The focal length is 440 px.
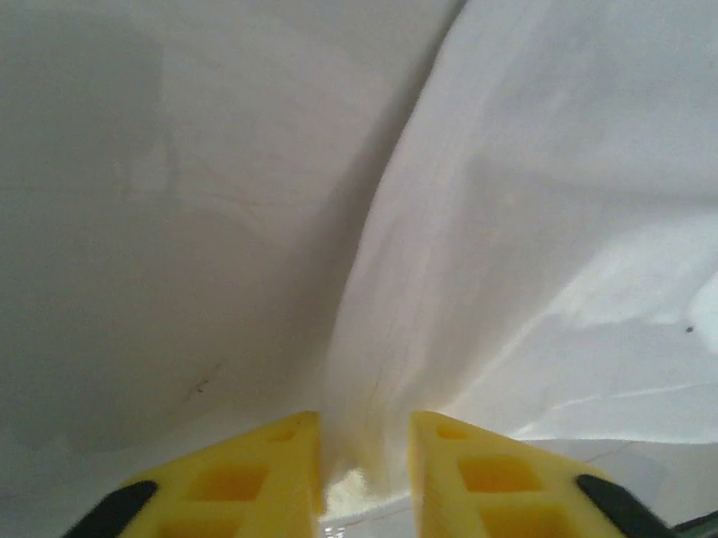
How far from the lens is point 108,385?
80mm

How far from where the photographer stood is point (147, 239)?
75 millimetres

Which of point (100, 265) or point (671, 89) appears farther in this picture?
point (671, 89)

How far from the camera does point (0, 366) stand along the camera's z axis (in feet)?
0.230

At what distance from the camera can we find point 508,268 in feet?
0.412

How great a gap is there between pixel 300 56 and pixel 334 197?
2.7 centimetres

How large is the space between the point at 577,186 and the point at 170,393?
118mm

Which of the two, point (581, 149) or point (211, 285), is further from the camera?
point (581, 149)

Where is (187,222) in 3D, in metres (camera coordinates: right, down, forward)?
(-0.030, -0.008, 0.077)

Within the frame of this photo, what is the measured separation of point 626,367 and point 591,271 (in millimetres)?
64

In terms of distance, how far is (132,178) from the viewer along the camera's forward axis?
0.232 ft

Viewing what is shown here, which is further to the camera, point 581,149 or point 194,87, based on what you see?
point 581,149

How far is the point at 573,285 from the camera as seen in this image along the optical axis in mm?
142

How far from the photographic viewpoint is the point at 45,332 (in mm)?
72

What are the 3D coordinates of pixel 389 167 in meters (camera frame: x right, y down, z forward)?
(0.006, -0.022, 0.094)

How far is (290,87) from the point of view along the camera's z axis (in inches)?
3.12

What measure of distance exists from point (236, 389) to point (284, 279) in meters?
0.026

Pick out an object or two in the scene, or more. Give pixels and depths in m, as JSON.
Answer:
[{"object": "shirt", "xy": [539, 224], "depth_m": 0.126}]
